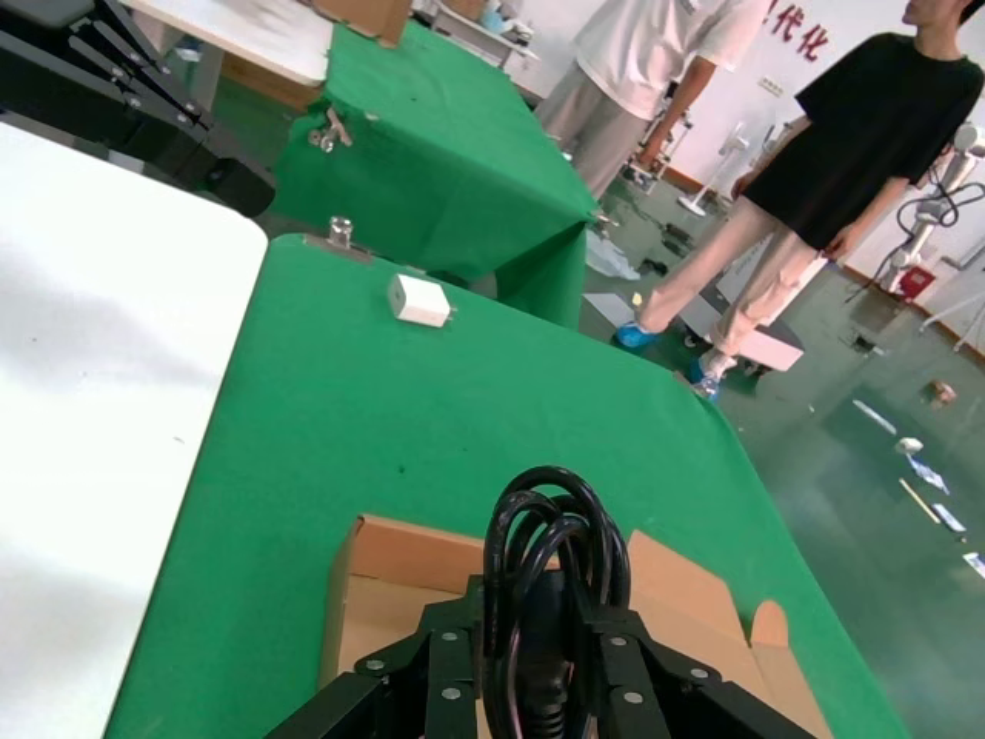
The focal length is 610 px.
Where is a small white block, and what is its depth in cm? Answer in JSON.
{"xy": [419, 300], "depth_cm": 61.2}
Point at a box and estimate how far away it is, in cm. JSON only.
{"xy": [394, 568], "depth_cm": 36.4}
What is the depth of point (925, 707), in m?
1.86
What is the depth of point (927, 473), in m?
3.44
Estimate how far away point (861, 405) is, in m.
3.83
